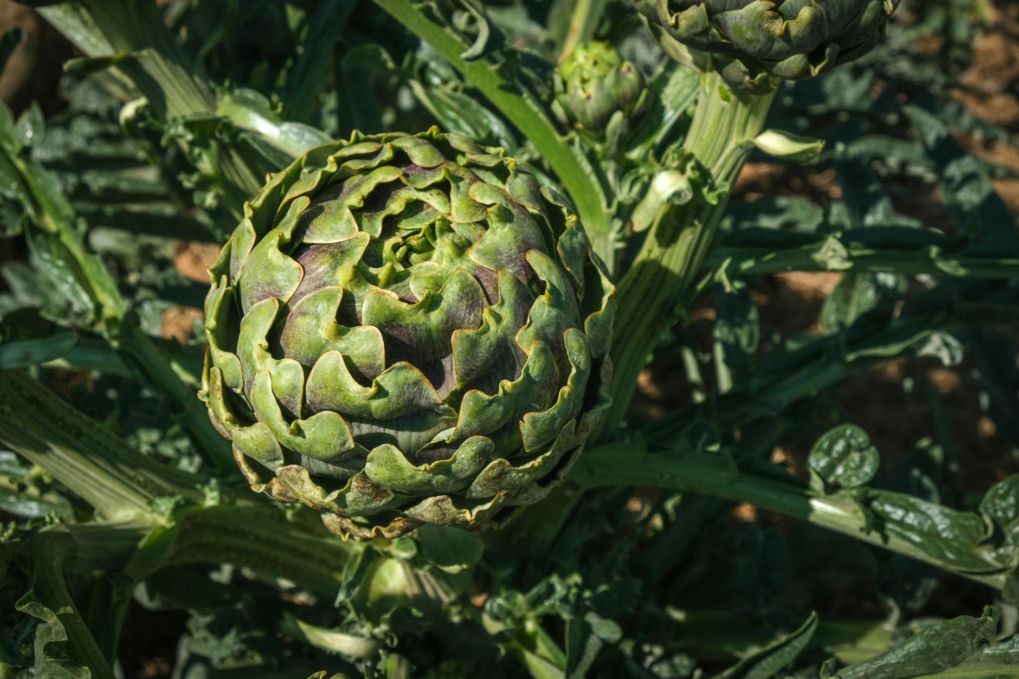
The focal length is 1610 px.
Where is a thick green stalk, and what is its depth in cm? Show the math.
Location: (744, 490)
Opposite edges: (585, 454), (1004, 576)
Size in pixels = sqrt((1004 - 585)^2 + (576 - 454)^2) = 436 px
Real size: about 13.4 cm
Depth = focal length * real size / size in pixels = 1610 * 13.4 / 436 = 49.5 cm
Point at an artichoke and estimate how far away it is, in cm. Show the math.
Location: (407, 335)
Opposite edges: (206, 372), (612, 299)
Size in pixels = sqrt((612 - 206)^2 + (372 - 299)^2) = 413 px
Real size: about 10.7 cm
Depth = focal length * real size / size in pixels = 1610 * 10.7 / 413 = 41.7 cm
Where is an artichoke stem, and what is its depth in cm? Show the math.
Location: (681, 238)
Opposite edges: (595, 437), (739, 94)
Size in pixels = sqrt((739 - 595)^2 + (437 - 94)^2) = 372 px
Real size: about 11.2 cm
Depth = focal length * real size / size in pixels = 1610 * 11.2 / 372 = 48.5 cm
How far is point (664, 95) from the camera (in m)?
0.508
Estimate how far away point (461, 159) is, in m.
0.438
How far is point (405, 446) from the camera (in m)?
0.412
